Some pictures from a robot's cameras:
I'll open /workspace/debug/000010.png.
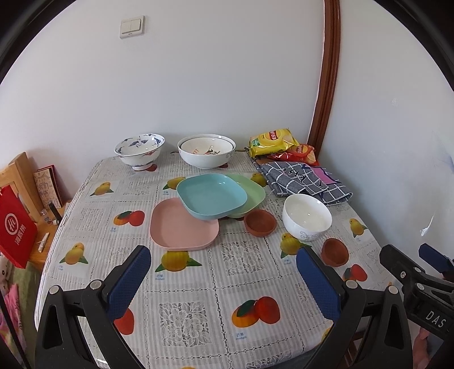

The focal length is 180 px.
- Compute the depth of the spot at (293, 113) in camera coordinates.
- 67.6 centimetres
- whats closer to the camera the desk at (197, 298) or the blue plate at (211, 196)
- The desk
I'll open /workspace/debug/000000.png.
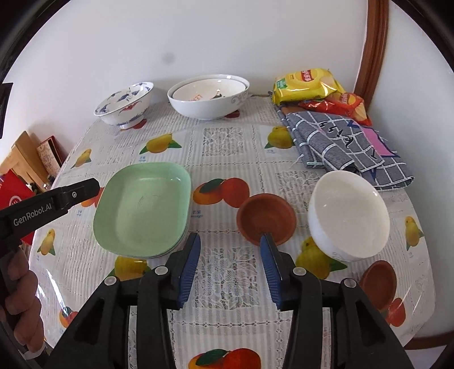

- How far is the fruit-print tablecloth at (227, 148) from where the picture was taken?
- 31.8 centimetres
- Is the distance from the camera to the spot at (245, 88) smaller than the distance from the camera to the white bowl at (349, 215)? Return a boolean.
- False
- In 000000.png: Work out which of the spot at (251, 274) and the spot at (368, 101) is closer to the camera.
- The spot at (251, 274)
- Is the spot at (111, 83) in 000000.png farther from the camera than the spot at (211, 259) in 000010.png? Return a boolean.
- True
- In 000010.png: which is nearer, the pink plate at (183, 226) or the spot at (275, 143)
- The pink plate at (183, 226)
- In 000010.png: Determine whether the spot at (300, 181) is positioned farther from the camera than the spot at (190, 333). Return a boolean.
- True
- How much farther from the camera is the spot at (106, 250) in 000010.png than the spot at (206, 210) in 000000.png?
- 5.6 centimetres
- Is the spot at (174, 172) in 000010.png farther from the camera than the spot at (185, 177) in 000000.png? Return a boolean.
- True
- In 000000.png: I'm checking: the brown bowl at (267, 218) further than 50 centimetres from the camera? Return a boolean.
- False
